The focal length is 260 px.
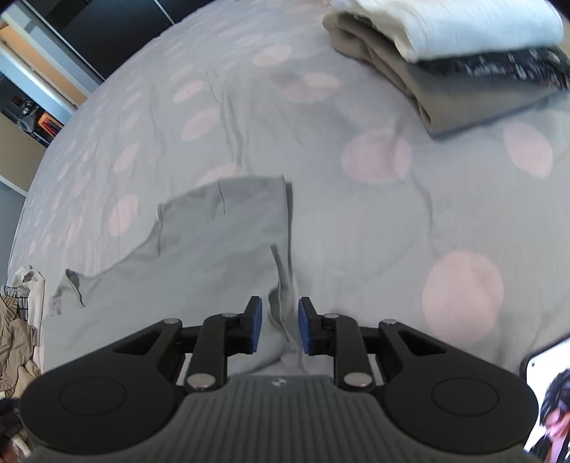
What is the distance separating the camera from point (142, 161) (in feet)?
1.320

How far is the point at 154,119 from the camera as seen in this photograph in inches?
18.07

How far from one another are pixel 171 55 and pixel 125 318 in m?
0.784

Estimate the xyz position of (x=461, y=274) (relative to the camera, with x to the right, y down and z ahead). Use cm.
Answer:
(14.0, 2.7, 17.1)

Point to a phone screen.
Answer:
(545,402)

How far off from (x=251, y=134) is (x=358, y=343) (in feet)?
0.974

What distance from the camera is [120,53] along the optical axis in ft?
4.982

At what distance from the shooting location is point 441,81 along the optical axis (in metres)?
0.182

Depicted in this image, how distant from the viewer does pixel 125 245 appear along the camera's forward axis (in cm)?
33.0

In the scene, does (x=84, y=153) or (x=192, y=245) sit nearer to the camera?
(x=192, y=245)

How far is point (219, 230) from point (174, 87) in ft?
1.453

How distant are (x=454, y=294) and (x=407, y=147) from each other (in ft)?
0.477

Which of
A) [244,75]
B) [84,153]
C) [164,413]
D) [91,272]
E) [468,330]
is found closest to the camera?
[164,413]

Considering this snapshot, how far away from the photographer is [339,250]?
217 millimetres

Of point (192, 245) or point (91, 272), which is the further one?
point (91, 272)

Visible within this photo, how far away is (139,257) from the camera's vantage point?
0.994ft

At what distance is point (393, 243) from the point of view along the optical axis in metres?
0.202

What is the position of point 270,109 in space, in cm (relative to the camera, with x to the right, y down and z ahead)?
(-1.3, -17.4, 32.5)
